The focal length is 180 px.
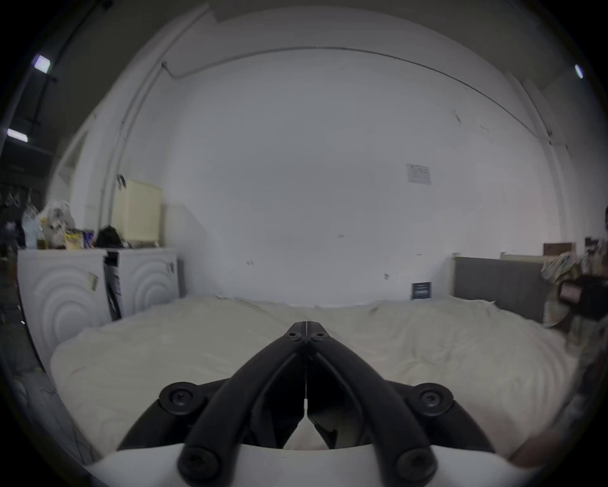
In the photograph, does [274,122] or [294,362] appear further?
[274,122]

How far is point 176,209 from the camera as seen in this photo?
1332mm

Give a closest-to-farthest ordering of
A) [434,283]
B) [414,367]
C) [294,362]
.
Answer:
[294,362]
[414,367]
[434,283]

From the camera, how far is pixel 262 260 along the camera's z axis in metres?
1.264

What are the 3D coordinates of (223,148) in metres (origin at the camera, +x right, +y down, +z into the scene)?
(-0.688, -0.809, 1.300)

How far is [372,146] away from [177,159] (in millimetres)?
1759

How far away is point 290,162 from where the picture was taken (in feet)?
4.135

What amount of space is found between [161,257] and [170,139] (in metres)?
1.306

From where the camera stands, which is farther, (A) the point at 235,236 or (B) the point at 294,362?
(A) the point at 235,236

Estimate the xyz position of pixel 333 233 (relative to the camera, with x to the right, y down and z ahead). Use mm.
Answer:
(204, -76, 1237)

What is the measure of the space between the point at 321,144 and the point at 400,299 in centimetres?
132.3

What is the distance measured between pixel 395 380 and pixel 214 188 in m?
1.588

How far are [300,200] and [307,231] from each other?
0.760ft

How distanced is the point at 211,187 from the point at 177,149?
691mm

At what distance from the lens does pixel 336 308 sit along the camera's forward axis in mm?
1037

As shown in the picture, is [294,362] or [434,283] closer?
[294,362]

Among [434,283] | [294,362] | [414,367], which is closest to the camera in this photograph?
[294,362]

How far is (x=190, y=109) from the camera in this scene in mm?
1338

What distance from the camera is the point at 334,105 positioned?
124.3 cm

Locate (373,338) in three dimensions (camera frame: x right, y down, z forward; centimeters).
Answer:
(27.8, 38.3, 63.4)

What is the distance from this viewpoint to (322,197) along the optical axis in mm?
1245

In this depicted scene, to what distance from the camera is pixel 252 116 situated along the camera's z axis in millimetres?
1283

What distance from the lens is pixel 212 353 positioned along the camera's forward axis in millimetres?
487
